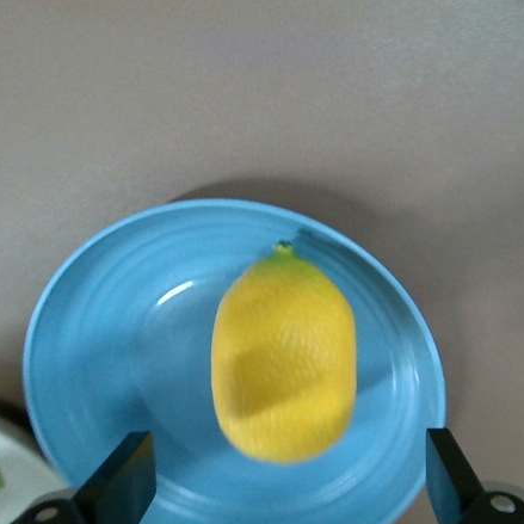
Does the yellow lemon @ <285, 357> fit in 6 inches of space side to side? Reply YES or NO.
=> YES.
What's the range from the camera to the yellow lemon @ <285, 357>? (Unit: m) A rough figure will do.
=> That's 0.17 metres.
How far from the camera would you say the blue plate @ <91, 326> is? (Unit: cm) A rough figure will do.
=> Somewhere near 23 centimetres.
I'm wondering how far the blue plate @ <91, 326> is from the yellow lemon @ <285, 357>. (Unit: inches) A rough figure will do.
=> The distance is about 4 inches.
